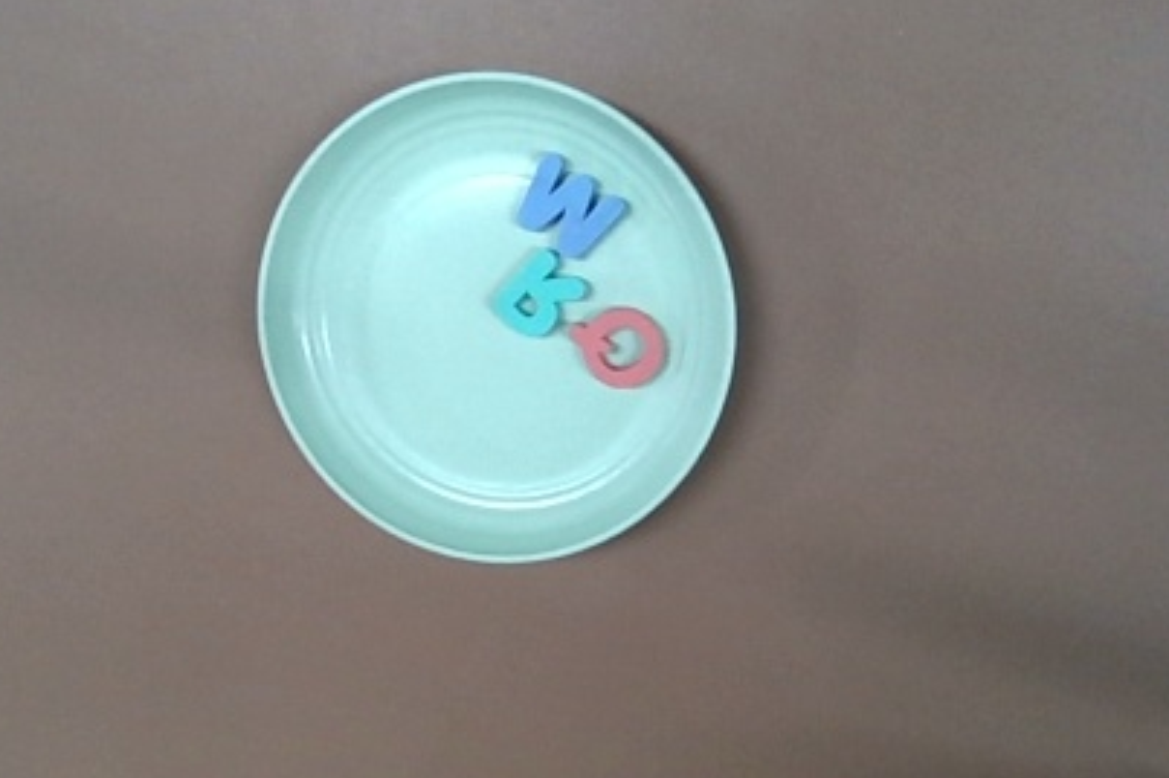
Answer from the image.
| width of the mint green plate in scene | 198mm |
| the mint green plate depth estimate | 489mm |
